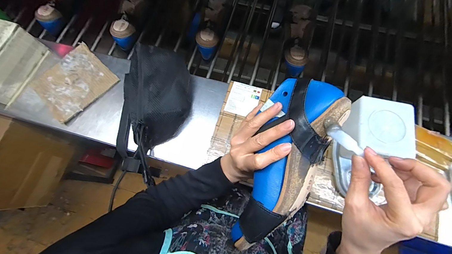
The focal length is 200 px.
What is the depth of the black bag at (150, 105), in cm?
46.1
